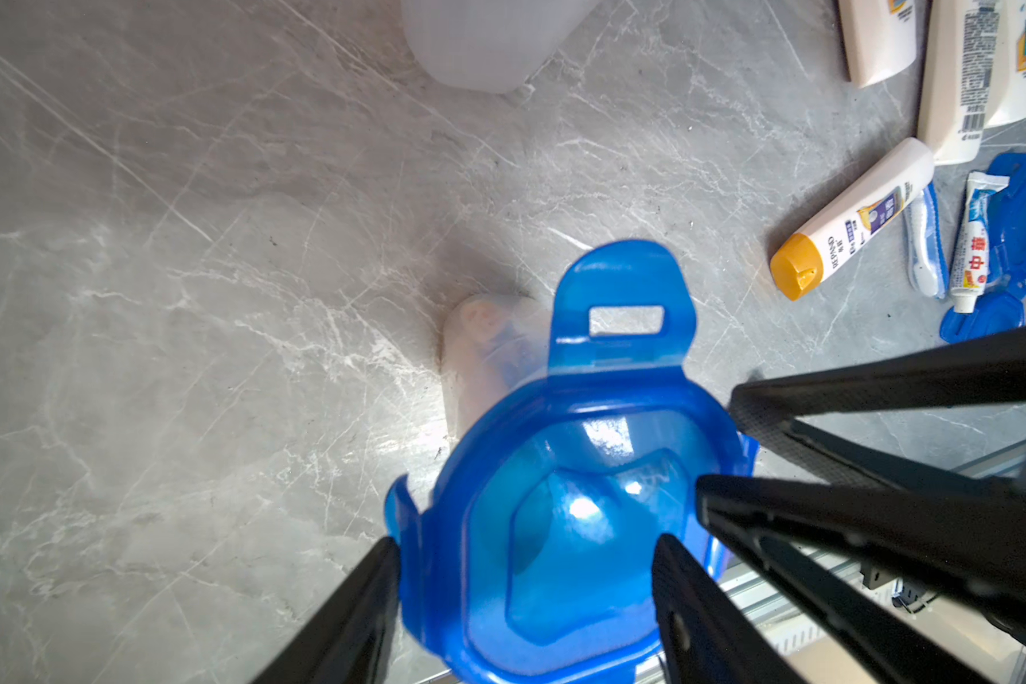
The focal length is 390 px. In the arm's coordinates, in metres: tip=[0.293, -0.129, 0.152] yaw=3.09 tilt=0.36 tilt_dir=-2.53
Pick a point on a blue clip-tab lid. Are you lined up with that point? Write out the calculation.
Blue clip-tab lid: at (562, 465)
Going straight down, the gripper lands at: (529, 556)
Error right in the picture ≈ 0.006 m
Error up in the picture ≈ 0.027 m
Picture right, in the arm's axes = (cos(yaw), sin(yaw)) = (cos(3.09), sin(3.09)) = (-0.999, 0.052)
Picture up, in the arm's axes = (-sin(yaw), cos(yaw)) = (-0.052, -0.999)
Move = error right × picture right + error up × picture up = 0.006 × (-0.999, 0.052) + 0.027 × (-0.052, -0.999) = (-0.007, -0.027) m
New position = tip + move = (0.293, -0.129) + (-0.007, -0.027) = (0.286, -0.156) m
Length of the move = √((-0.007)² + (-0.027)²) = 0.028 m
Lined up (within 0.02 m)? 0.028 ≥ 0.02, so no
